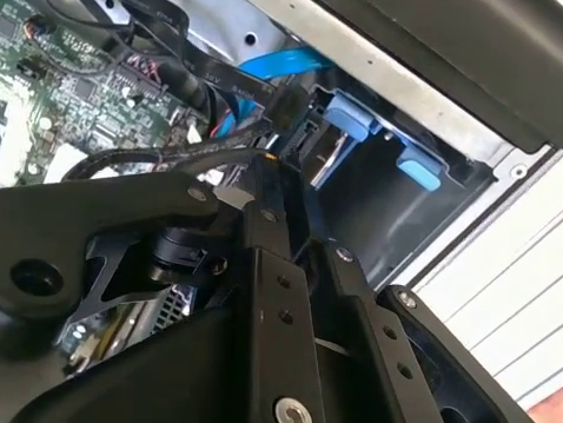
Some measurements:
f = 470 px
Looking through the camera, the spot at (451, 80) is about 14.1 cm away.
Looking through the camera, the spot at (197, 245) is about 10.6 cm away.
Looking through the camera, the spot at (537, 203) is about 33.5 cm away.
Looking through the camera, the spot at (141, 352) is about 7.2 cm away.
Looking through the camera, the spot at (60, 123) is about 31.6 cm away.
